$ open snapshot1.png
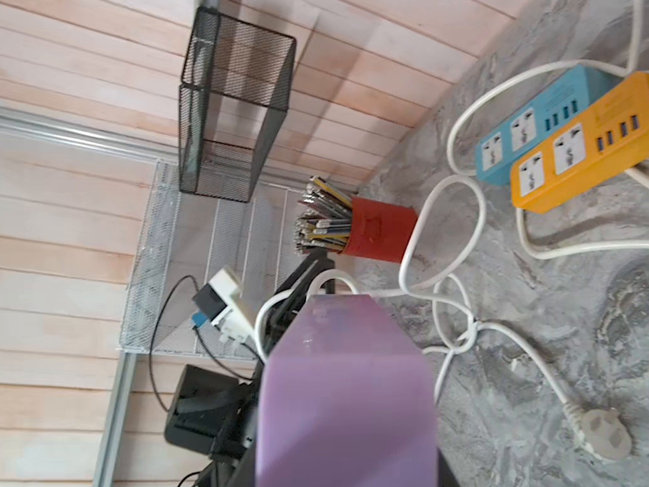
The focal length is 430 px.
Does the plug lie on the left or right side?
Right
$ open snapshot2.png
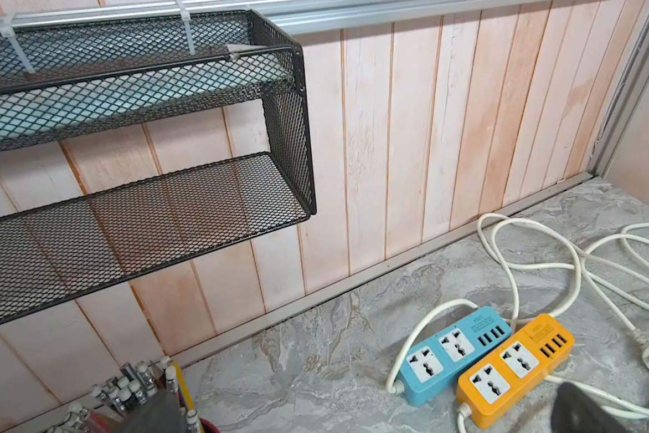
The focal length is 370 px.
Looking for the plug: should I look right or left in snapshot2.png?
Right
